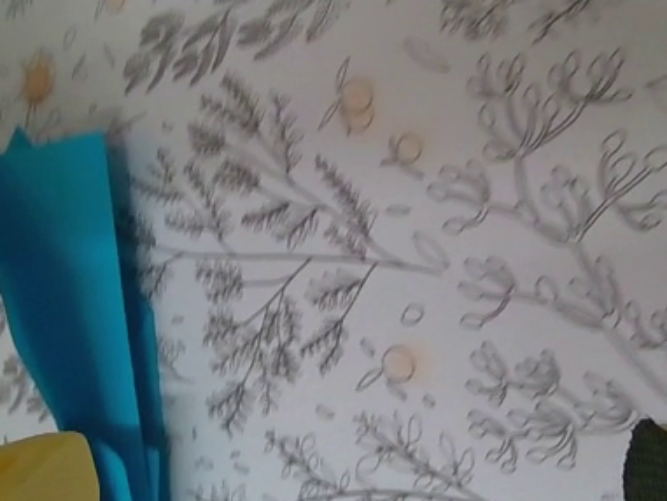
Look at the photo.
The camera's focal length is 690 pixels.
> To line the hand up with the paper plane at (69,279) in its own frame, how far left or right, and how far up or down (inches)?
Move 4 in left and 2 in down.
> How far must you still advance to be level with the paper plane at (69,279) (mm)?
Roughly 121 mm.
